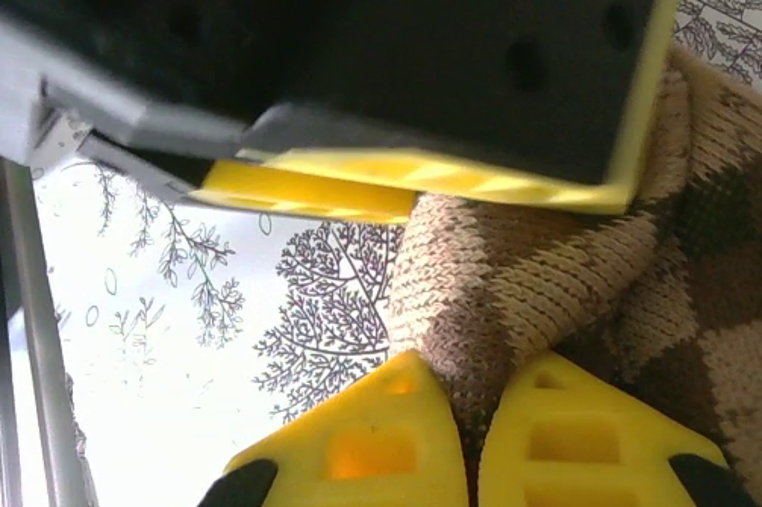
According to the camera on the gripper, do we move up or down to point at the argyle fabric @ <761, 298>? up
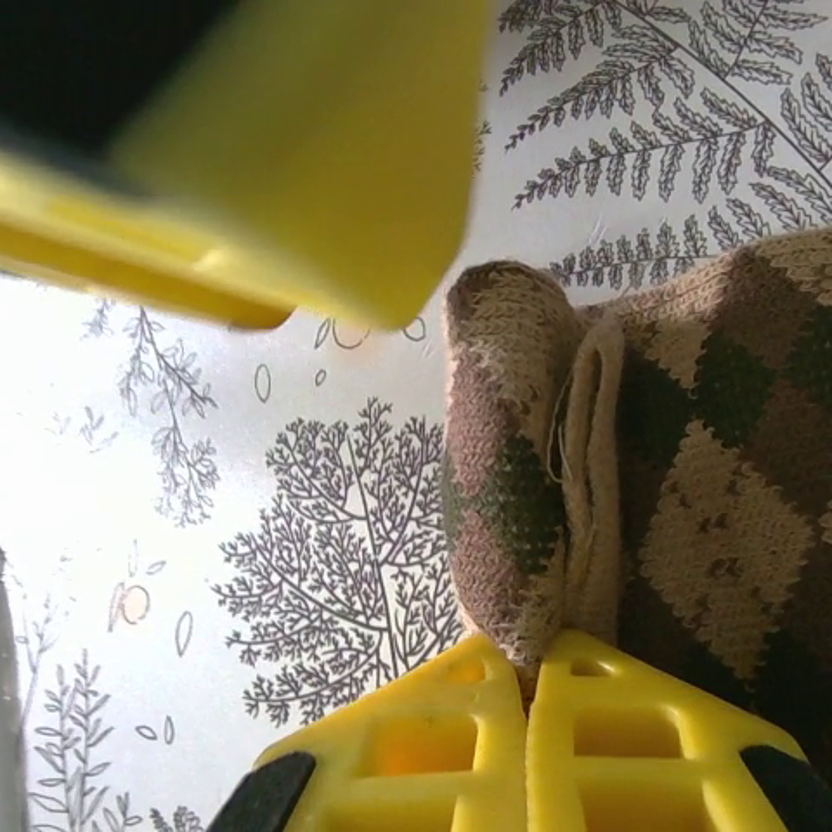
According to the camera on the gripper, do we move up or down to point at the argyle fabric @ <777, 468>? up
